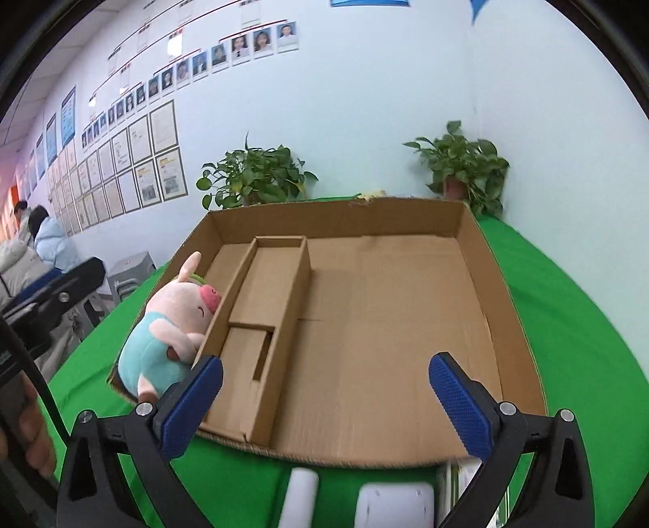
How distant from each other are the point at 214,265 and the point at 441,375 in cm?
42.4

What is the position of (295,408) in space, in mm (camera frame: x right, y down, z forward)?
(-29, 146, 244)

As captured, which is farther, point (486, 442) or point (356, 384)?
point (356, 384)

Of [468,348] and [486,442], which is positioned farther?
[468,348]

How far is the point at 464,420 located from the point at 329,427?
19.5 centimetres

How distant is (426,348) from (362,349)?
82 millimetres

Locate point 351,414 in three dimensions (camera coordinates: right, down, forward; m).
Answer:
(0.031, 0.149, 0.234)

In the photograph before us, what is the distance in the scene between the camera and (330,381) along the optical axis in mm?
268

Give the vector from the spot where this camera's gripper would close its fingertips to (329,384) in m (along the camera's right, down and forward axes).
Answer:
(0.008, 0.088, 0.135)

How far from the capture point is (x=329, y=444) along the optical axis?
21.0cm

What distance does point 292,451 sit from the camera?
205 millimetres

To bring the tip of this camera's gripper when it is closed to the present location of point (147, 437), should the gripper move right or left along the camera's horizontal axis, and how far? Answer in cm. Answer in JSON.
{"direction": "left", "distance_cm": 5.1}

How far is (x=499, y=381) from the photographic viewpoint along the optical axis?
0.741ft

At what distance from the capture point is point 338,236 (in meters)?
0.45

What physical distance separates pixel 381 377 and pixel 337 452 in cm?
10.0

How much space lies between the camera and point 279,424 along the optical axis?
23.0 centimetres

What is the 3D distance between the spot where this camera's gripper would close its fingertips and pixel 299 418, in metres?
0.16

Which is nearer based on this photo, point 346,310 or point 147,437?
point 147,437

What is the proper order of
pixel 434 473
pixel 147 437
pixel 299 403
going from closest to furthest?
pixel 147 437
pixel 434 473
pixel 299 403

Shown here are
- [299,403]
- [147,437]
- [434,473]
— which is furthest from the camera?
[299,403]

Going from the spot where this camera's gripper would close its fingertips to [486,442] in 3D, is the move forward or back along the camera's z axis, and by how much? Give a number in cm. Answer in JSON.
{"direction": "back", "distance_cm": 7.9}

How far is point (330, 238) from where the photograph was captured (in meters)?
0.45

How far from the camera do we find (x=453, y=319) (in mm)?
303

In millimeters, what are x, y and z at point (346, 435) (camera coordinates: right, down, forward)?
(24, 164, 216)

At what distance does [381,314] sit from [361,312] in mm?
28

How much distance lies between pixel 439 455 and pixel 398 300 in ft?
0.70

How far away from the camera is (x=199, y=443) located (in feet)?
0.72
